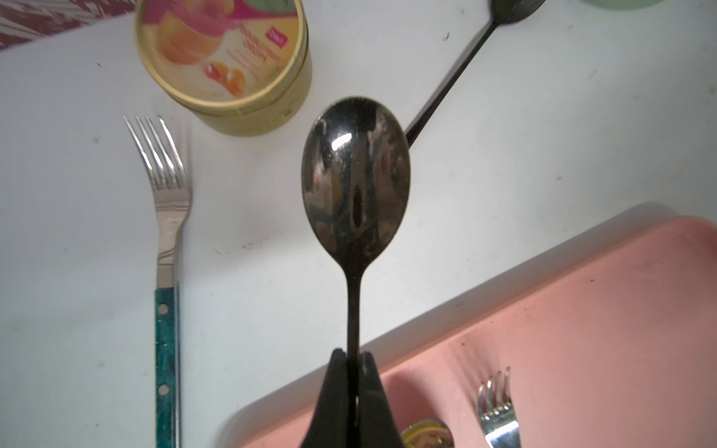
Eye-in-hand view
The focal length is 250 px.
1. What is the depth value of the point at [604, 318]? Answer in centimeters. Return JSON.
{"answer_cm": 17.7}
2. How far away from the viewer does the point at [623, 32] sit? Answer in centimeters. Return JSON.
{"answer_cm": 20.2}
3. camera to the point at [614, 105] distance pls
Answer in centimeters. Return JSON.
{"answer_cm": 19.5}
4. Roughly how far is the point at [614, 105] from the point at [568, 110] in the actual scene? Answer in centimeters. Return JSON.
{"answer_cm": 3.8}
